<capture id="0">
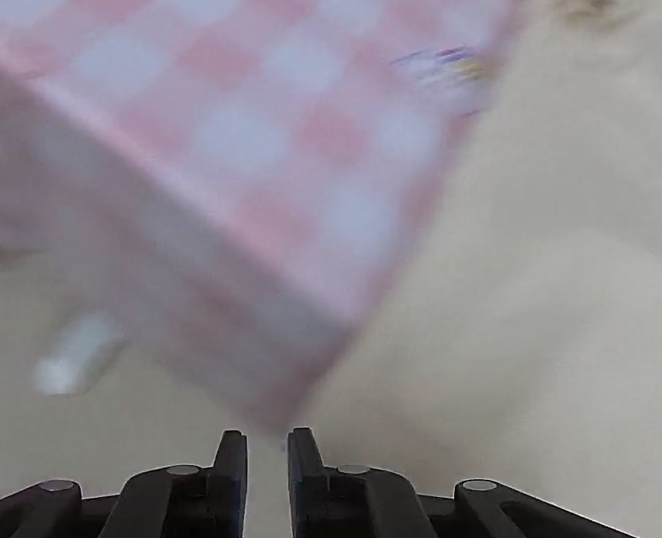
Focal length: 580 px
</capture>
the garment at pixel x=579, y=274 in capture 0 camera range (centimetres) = 24.7
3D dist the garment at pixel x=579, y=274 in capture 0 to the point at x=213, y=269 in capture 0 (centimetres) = 16.3
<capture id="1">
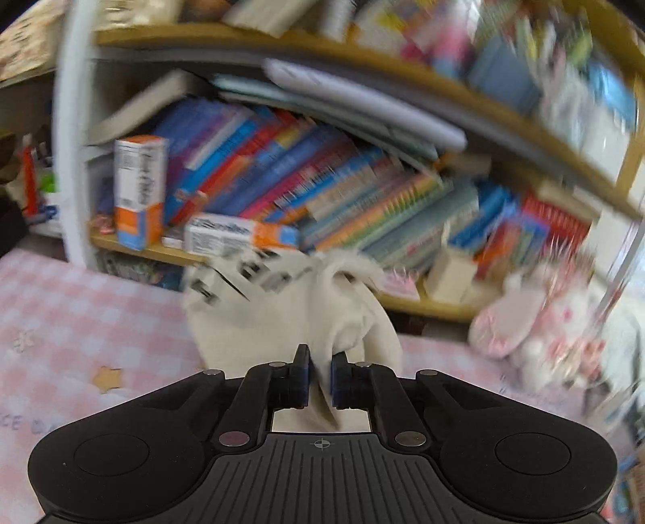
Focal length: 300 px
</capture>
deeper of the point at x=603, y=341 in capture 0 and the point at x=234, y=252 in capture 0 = point at x=603, y=341 in capture 0
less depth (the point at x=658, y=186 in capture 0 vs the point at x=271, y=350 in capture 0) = point at x=271, y=350 in capture 0
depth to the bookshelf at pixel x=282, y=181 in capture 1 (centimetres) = 39.6
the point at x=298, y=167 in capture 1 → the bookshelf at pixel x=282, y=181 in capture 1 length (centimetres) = 3.0
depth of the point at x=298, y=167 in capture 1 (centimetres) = 38.6
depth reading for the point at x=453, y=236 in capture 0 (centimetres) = 22.1
